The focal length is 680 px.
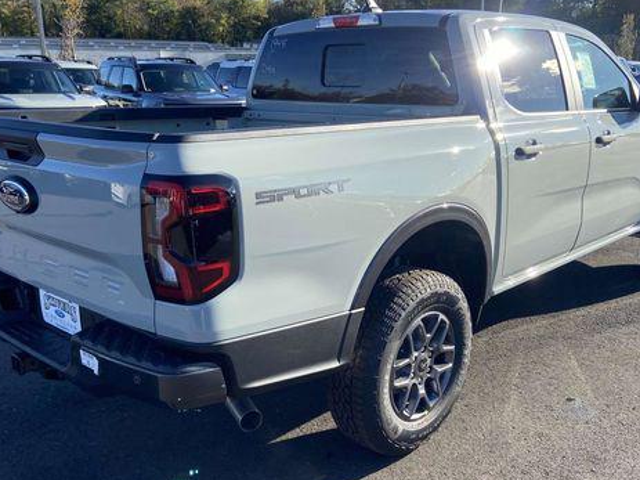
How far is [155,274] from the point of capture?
2.35 metres

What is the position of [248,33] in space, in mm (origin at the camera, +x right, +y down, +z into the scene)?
(-8242, -23627, 79808)

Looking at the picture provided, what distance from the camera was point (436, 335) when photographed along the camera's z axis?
3.28 meters

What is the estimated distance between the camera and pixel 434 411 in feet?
10.8

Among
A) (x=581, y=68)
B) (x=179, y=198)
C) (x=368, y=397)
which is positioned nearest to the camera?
(x=179, y=198)

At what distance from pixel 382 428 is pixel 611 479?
1075 mm

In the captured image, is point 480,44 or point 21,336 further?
point 480,44

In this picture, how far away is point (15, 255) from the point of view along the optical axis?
3.06 meters

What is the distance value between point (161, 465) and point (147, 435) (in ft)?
1.01

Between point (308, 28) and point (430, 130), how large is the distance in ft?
5.34

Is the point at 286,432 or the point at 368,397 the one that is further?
the point at 286,432

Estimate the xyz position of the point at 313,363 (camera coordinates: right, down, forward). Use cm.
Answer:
(-3, 49, 268)

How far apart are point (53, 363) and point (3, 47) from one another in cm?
4880

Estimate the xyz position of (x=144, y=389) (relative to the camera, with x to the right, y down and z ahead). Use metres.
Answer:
(-0.62, 0.53, 2.38)

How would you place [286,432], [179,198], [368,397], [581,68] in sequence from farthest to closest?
[581,68], [286,432], [368,397], [179,198]

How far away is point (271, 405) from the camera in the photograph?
146 inches

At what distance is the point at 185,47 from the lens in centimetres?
5254

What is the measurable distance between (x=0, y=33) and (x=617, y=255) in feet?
259

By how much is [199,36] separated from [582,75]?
78271mm

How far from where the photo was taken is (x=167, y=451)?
3284 mm

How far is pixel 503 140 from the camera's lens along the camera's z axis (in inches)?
137

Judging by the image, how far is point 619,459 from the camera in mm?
3160

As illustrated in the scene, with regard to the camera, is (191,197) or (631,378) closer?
(191,197)
